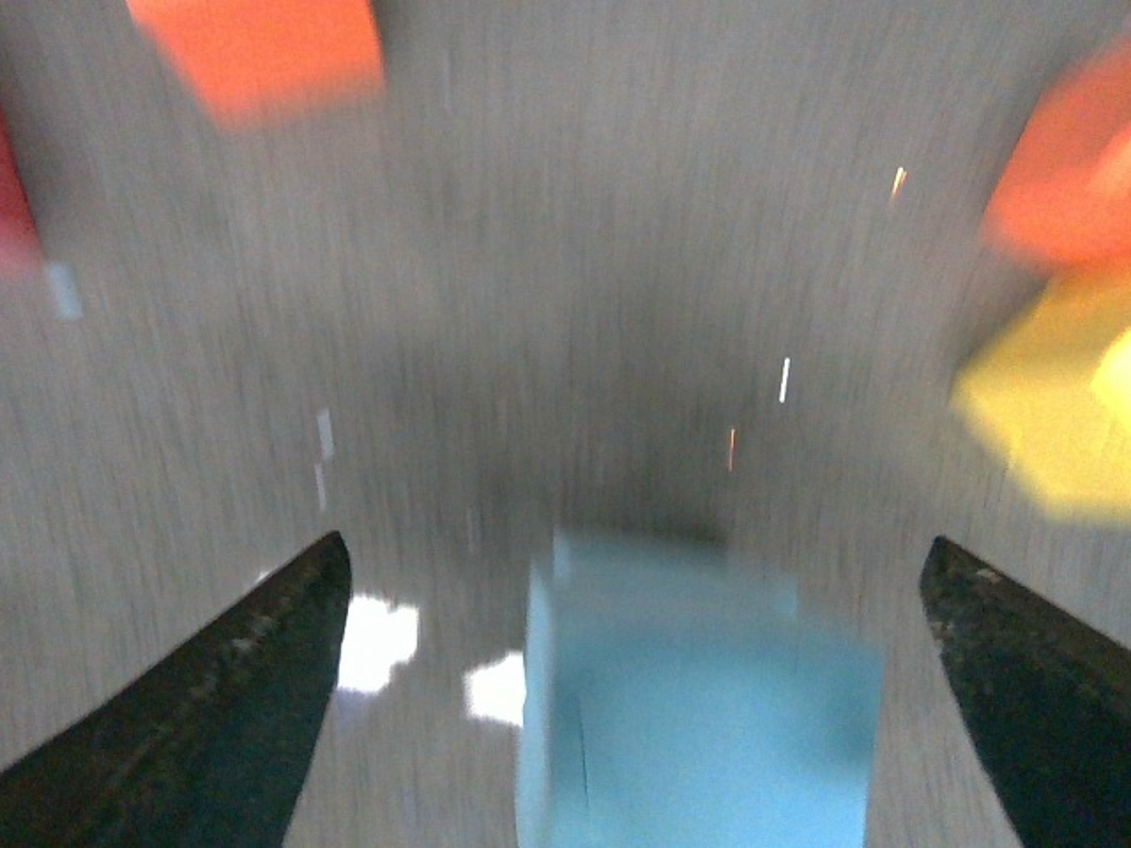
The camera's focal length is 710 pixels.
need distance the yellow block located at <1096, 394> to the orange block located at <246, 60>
10.7 inches
